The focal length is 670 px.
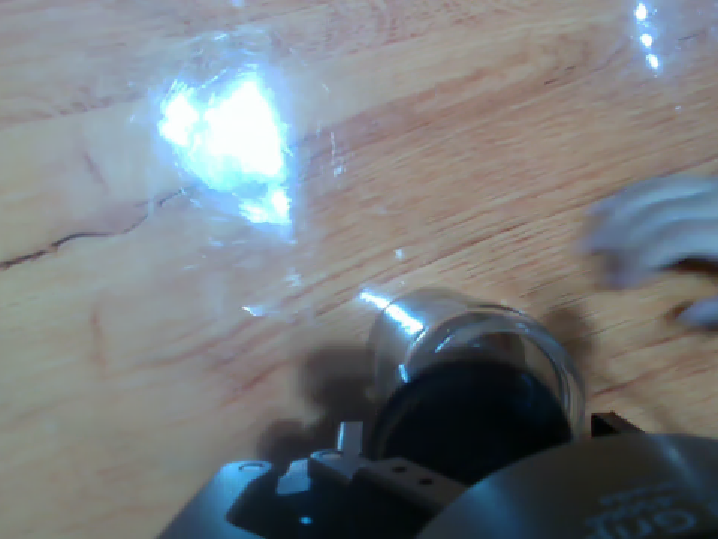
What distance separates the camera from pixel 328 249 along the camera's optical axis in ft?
1.049

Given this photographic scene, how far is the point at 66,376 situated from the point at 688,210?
11.60 inches

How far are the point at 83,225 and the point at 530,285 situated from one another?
212 mm

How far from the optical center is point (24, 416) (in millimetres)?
305

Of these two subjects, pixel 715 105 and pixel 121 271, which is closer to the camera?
pixel 121 271

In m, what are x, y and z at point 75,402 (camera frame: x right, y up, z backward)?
(-0.128, -0.060, -0.307)

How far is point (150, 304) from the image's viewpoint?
12.21 inches

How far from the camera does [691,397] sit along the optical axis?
0.347m

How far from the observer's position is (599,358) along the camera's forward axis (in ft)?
1.114

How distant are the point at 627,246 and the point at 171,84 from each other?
227 mm

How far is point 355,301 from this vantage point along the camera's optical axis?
32.2 cm

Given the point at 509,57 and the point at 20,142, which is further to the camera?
the point at 509,57

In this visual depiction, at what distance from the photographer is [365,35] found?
0.317 meters

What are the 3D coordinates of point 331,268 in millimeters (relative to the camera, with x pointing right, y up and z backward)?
(-13, 0, -320)

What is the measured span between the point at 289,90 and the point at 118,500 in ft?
0.670

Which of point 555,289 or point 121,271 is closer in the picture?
point 121,271

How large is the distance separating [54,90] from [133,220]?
0.216 feet

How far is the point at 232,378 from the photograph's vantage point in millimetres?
316

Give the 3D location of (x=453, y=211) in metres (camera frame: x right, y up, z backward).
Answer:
(0.046, 0.028, -0.327)

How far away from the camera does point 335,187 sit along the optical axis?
0.319 m

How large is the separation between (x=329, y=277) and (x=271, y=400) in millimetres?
64
